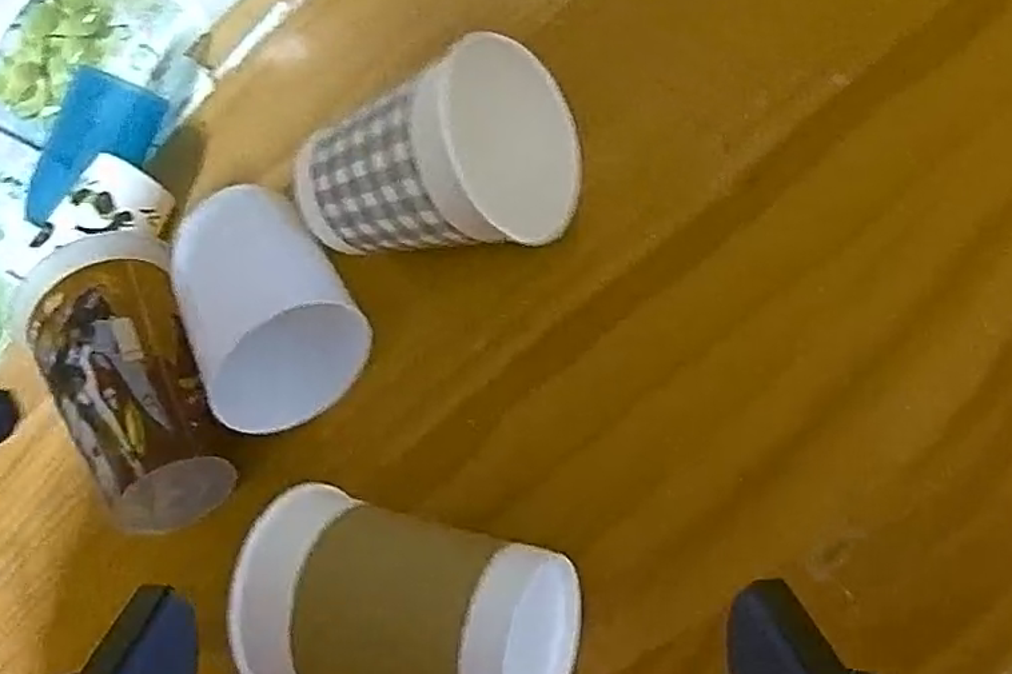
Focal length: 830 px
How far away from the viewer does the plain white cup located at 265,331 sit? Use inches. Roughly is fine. 11 in
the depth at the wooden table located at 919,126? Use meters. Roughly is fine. 0.22 m
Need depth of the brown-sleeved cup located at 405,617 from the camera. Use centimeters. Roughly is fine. 20 cm
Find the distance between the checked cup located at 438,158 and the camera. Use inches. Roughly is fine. 9 in
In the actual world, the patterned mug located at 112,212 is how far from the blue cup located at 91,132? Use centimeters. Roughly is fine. 7 cm
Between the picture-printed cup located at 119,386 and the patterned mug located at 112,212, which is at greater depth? the patterned mug
